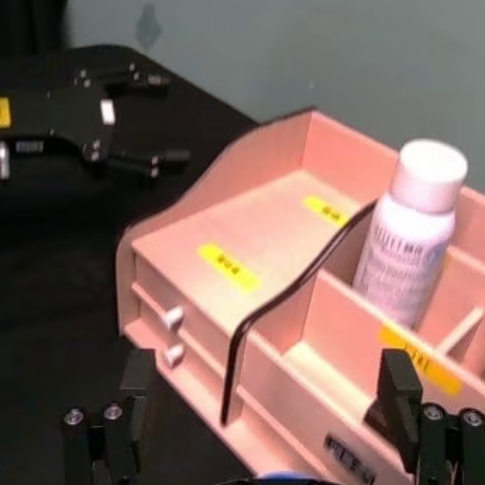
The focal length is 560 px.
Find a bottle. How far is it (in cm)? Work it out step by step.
Location: (413, 220)
Opposite edges: (382, 310), (442, 142)
Size in pixels = √((442 - 382)² + (310 - 142)²) = 178 px
Physical size ≈ 10.2 cm
Distance = focal length · physical size / size in pixels = 560 · 10.2 / 178 = 32.1 cm
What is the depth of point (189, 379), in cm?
38.2
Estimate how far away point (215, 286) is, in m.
0.35
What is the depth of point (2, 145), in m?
0.38
